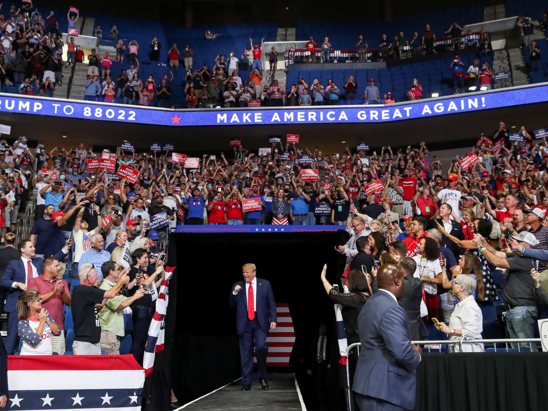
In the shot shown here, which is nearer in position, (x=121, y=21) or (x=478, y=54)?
(x=478, y=54)

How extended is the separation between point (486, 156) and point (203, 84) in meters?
10.7

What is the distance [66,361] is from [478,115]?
61.1 feet

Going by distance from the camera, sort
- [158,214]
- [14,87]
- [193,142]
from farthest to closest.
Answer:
[193,142] → [14,87] → [158,214]

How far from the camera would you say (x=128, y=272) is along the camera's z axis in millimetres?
8098

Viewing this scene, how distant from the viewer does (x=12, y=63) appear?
20374 mm

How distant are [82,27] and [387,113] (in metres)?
16.0

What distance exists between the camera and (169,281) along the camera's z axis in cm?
838

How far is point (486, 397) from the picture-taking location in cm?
573

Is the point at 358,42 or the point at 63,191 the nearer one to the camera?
the point at 63,191

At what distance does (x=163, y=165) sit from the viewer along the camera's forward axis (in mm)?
18562

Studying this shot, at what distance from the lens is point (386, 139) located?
934 inches

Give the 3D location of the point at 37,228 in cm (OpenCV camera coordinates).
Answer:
(-411, 39, 1019)

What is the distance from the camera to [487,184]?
46.6 feet

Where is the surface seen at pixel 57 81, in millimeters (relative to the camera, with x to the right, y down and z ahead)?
(-7834, -4503, 21220)

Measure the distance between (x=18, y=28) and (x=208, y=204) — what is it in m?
13.1

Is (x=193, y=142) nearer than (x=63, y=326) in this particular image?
No

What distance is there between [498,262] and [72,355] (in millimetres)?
4763

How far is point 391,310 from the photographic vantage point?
13.6 ft

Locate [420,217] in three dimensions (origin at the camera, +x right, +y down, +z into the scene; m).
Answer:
(2.14, 0.17, 8.63)

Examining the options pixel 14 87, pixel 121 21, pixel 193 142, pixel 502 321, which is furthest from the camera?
pixel 121 21

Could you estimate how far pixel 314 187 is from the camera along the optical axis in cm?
1502

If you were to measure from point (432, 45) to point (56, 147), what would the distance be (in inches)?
603
